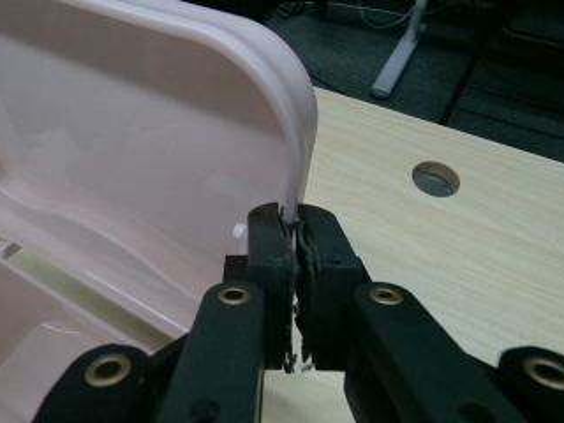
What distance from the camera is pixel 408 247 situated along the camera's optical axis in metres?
0.375

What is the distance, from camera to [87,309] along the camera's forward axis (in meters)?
0.327

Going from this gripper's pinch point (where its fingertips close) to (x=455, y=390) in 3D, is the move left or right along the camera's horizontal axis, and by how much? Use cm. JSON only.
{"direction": "right", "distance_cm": 2.2}

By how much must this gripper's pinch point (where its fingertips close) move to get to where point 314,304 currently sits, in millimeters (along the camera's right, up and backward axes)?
(6, -13, 32)

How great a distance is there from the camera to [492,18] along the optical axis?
1028 mm

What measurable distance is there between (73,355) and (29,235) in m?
0.124

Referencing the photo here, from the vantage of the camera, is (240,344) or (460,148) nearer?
(240,344)

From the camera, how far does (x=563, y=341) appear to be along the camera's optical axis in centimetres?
33.0

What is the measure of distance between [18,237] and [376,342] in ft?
0.838

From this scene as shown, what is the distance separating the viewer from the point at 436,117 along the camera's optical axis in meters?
1.394

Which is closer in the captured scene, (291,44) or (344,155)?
(344,155)

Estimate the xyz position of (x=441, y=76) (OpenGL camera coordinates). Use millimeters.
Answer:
(613, 522, -1520)

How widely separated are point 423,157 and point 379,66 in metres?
1.250

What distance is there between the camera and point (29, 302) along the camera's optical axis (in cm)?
28.8

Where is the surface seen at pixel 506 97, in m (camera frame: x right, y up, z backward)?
(0.831, 0.423, -1.476)

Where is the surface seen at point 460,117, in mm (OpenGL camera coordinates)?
(636, 337, -1410)

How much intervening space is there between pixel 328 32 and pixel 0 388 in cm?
173.0

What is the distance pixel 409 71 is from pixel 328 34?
1.310ft

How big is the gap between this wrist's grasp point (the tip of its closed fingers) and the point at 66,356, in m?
0.288

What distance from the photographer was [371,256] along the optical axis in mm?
369

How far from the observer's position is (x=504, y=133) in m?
1.372

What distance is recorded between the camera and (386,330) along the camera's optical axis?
64mm

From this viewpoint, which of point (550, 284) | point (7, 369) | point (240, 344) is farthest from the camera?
point (550, 284)

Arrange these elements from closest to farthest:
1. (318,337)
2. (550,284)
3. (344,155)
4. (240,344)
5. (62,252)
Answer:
(240,344), (318,337), (62,252), (550,284), (344,155)

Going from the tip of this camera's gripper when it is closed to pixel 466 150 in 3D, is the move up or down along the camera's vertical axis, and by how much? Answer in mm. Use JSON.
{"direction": "up", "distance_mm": 76}

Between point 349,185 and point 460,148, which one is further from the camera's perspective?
point 460,148

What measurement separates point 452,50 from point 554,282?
1520mm
